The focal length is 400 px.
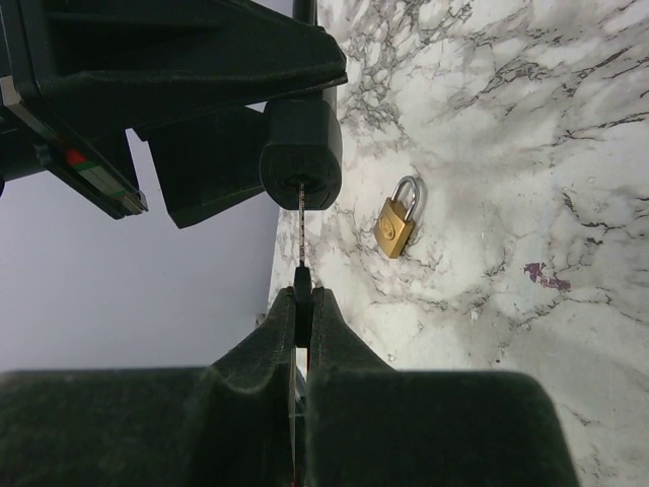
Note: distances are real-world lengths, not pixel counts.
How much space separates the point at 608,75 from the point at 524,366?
131 mm

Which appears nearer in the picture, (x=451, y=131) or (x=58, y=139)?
(x=58, y=139)

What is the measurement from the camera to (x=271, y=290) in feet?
2.223

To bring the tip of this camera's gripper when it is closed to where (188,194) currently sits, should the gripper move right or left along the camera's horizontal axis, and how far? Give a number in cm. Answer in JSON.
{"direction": "left", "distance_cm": 5.5}

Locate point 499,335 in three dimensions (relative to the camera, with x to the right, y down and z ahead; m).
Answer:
(0.088, 0.046, 0.203)

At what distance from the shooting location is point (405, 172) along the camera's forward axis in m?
0.301

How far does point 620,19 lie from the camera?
0.157 metres

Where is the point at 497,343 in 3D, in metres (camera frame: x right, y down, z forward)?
(0.087, 0.050, 0.204)

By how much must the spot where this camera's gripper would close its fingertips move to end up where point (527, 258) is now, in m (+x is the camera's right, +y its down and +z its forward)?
(0.102, -0.014, 0.041)

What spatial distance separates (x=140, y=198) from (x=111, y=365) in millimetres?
633

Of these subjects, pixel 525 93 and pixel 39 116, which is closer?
pixel 39 116

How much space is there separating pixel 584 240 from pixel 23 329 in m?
0.751

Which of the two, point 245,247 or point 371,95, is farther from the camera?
point 245,247

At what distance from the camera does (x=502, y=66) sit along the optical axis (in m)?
0.215

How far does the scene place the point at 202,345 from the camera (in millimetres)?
726

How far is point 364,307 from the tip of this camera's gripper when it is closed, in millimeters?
203

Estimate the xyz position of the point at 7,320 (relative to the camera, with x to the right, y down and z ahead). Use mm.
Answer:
(-494, 114, 606)

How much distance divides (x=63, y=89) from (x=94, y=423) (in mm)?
94

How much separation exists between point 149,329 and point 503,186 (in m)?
0.649

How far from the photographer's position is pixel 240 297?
0.732 m

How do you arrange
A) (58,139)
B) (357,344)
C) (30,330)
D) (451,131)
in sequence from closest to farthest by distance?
(357,344)
(58,139)
(451,131)
(30,330)

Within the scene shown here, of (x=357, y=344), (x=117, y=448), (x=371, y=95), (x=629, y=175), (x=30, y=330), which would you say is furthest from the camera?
(x=30, y=330)

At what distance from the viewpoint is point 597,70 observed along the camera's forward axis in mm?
164

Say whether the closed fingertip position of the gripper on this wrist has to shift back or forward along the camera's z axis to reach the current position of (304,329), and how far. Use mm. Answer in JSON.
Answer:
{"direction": "back", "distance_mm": 46}

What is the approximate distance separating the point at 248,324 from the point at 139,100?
0.677 metres

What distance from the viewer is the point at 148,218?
25.46 inches

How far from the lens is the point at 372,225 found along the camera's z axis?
345 mm
